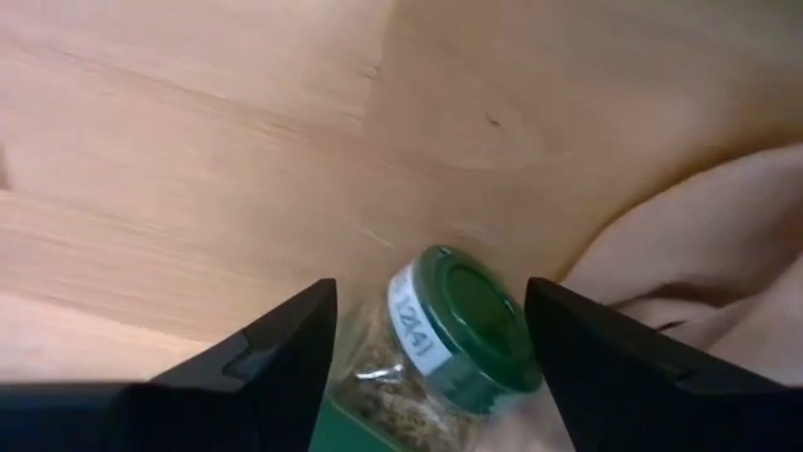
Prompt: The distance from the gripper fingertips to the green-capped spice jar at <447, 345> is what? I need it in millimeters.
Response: 17

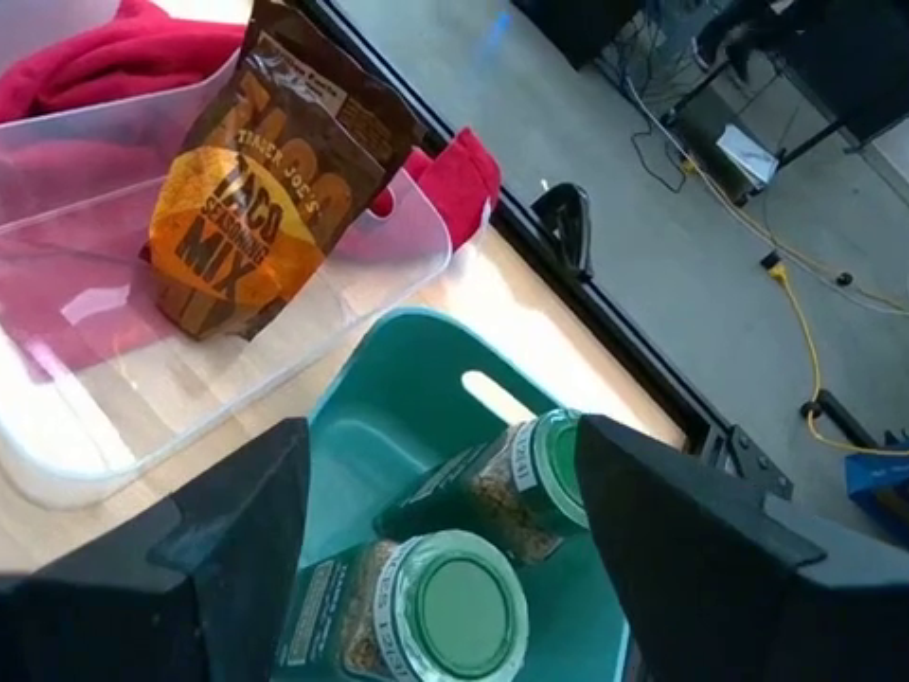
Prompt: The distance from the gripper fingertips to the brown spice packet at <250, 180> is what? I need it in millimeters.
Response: 164

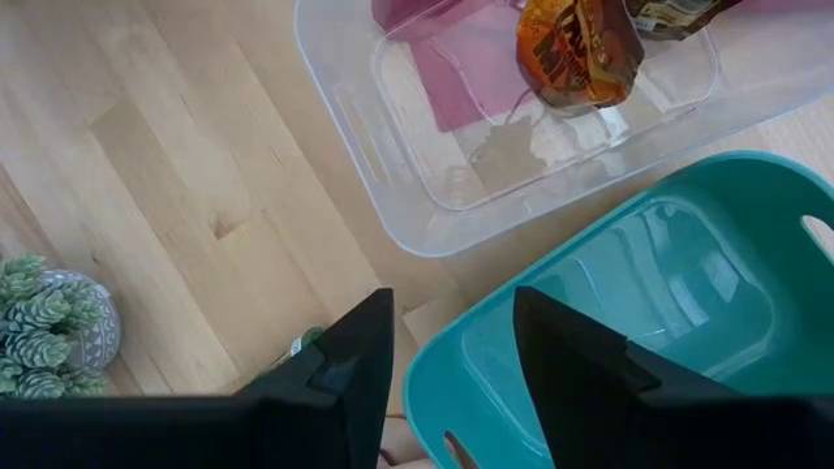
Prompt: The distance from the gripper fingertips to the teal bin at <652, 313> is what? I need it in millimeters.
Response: 195

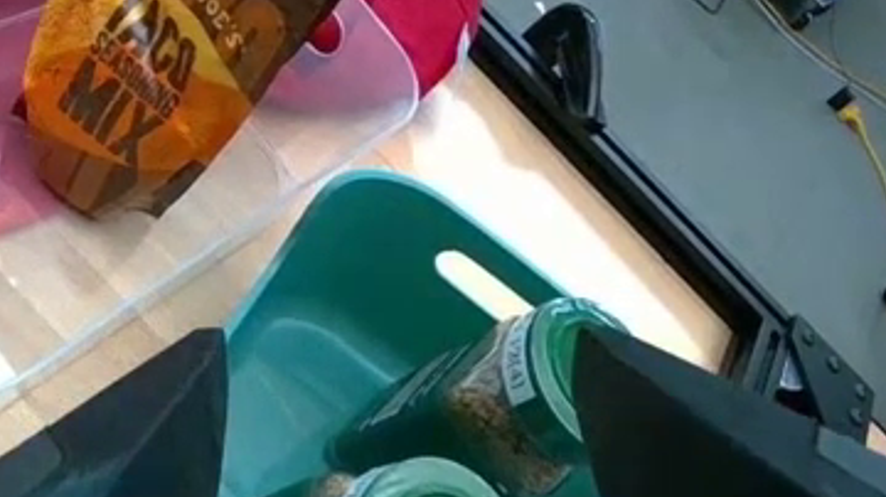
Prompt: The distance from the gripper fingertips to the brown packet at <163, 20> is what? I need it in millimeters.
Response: 159

